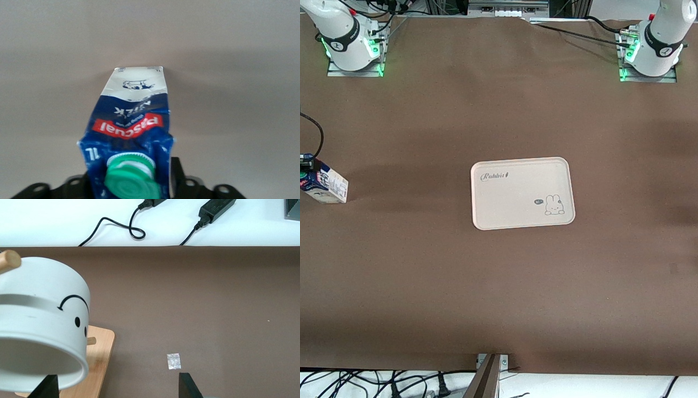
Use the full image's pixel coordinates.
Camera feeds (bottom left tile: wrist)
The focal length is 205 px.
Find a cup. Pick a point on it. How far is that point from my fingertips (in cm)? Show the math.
Where the fingertips would meet: pixel (119, 378), depth ~ 16.4 cm
Cup: pixel (31, 325), depth ~ 12.7 cm
Forward = object depth - fingertip depth = 12.7 - 16.4 = -3.7 cm
Right of the fingertips ~ -5.3 cm
Down from the fingertips ~ -4.7 cm
Total distance = sqrt(forward**2 + right**2 + down**2) = sqrt((-3.7)**2 + (-5.3)**2 + (-4.7)**2) = 8.0 cm
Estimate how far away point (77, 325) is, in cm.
15.5
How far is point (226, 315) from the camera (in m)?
0.429
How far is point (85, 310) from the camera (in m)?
0.176
